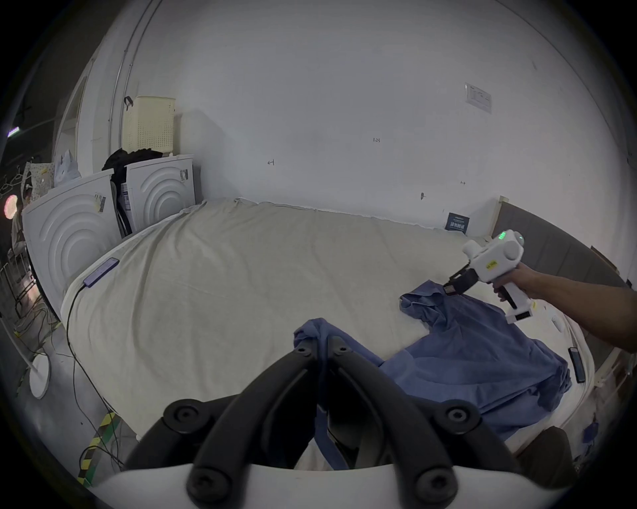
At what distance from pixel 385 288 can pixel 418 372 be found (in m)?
0.25

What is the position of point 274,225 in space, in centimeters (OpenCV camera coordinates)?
(-18.4, -12.5, 77.1)

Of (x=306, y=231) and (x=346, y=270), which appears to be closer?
(x=346, y=270)

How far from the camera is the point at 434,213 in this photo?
1068 millimetres

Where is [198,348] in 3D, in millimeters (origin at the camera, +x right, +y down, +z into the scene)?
(-211, 164, 262)

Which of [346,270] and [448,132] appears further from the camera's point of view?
[448,132]

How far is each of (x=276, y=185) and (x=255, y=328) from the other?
41.68 inches

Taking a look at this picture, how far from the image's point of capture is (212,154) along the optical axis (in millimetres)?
1142

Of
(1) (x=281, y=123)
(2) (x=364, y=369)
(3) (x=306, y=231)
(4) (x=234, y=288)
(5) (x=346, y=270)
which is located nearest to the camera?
(2) (x=364, y=369)

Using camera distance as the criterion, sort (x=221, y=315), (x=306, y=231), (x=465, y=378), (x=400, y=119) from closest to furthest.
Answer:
1. (x=465, y=378)
2. (x=221, y=315)
3. (x=306, y=231)
4. (x=400, y=119)

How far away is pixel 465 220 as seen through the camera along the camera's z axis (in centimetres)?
103.1

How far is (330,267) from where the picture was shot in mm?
525

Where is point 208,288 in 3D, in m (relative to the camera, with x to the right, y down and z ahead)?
(-0.260, 0.080, 0.396)

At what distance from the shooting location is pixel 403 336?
0.33 metres

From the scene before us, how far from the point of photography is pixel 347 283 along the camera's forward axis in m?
0.47

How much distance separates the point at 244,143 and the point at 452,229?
5.034 feet

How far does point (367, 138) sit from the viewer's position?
95.3 cm

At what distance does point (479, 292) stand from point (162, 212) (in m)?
1.60

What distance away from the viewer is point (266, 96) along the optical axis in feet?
2.97

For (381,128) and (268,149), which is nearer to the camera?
(381,128)

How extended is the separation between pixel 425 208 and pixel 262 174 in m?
1.09

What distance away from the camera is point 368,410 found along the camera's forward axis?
5.0 cm

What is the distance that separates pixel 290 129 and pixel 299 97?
8.80 inches
